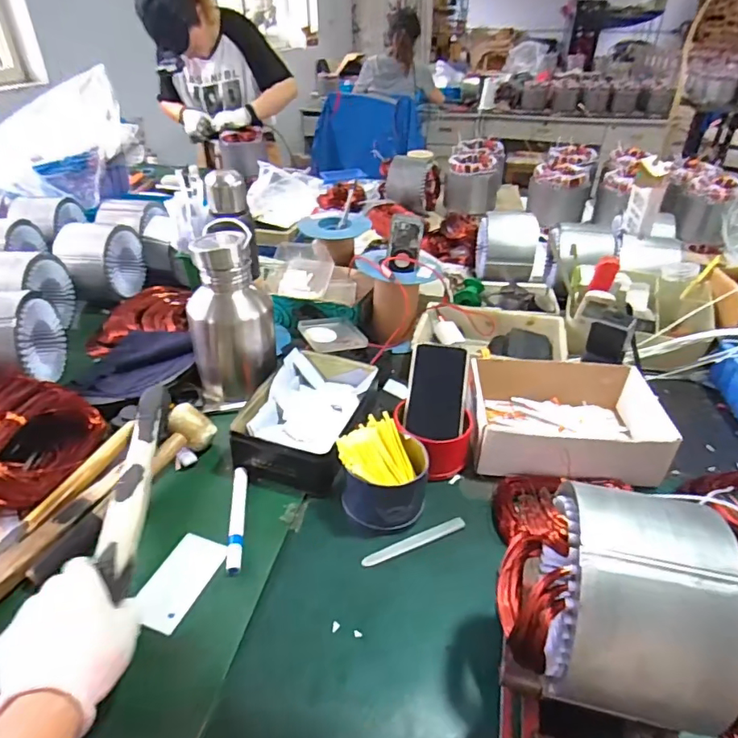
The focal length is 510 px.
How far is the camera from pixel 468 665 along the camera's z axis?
0.472 m

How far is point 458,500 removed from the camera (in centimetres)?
63.2

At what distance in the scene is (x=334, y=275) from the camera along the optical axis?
1.011 meters

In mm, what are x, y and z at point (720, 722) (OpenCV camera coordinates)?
(217, 218, 315)

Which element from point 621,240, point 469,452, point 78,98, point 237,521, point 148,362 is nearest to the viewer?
point 237,521

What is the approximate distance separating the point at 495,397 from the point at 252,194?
101.7cm

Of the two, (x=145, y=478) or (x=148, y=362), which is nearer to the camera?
(x=145, y=478)

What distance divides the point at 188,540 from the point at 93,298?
0.702 metres

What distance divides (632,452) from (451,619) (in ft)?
1.019

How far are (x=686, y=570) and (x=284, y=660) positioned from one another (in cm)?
34.5

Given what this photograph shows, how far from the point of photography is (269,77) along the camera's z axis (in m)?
1.944

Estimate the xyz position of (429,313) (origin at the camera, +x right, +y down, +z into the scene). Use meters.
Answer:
(0.114, -0.103, 0.953)

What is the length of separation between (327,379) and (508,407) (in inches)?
11.28

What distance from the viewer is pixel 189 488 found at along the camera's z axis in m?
0.657

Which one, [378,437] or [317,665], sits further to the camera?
[378,437]

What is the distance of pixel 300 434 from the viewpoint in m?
0.692

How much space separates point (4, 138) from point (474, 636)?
153.2cm

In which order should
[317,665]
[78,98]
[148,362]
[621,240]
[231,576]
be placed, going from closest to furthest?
[317,665]
[231,576]
[148,362]
[621,240]
[78,98]

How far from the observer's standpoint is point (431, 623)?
19.66 inches

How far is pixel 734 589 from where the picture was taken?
1.030ft

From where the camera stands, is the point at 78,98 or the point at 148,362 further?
the point at 78,98

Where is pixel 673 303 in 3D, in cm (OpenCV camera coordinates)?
(55.4, -11.9, 92.6)

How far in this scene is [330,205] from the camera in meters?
1.528
